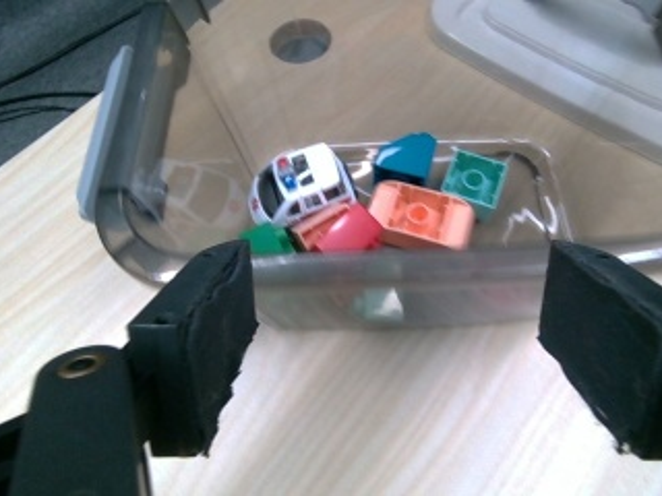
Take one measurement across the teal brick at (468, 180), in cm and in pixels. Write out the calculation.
True size ≈ 3.5 cm
Edges: (448, 173), (502, 194)
Size in pixels = √((502 − 448)² + (194 − 173)²) = 58 px
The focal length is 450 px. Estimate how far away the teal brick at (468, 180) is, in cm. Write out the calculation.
Depth = focal length × true size / size in pixels = 450 × 3.5 / 58 = 27.2 cm
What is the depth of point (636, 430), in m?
0.07
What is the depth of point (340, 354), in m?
0.25
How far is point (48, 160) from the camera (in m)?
0.32
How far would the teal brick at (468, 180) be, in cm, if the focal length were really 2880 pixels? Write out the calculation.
Depth = focal length × true size / size in pixels = 2880 × 3.5 / 58 = 173.8 cm
